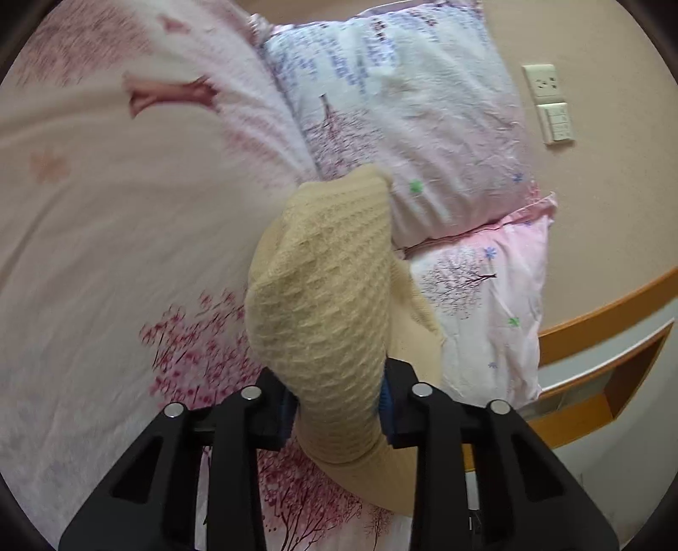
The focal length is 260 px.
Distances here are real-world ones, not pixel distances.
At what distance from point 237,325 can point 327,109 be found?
0.278 m

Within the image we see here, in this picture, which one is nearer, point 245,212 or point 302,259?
point 302,259

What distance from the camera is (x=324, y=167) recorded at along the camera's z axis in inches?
12.68

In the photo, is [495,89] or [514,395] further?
[514,395]

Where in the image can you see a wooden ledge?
(602,326)

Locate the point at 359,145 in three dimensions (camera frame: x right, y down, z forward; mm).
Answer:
(28, -165, 300)

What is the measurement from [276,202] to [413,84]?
25.1 centimetres

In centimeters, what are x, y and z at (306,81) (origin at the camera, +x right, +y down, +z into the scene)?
(-4.0, -24.7, 26.4)

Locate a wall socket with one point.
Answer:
(547,85)

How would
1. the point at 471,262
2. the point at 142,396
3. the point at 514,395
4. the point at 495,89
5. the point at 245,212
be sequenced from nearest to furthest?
the point at 142,396, the point at 245,212, the point at 495,89, the point at 471,262, the point at 514,395

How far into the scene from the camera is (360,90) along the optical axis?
27.0 cm

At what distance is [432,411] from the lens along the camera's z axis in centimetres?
6.7

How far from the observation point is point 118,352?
7.2 centimetres

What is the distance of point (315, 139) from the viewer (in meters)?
0.305

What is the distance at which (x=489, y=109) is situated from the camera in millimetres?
281

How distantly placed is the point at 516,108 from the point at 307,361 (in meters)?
0.462

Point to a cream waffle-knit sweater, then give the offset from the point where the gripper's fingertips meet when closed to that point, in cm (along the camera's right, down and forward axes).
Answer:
(322,276), offset (-0.5, -3.5, -4.6)

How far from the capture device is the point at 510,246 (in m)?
0.382

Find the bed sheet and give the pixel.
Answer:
(106, 237)

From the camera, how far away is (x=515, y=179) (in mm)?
343

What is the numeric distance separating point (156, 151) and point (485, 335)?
0.526m
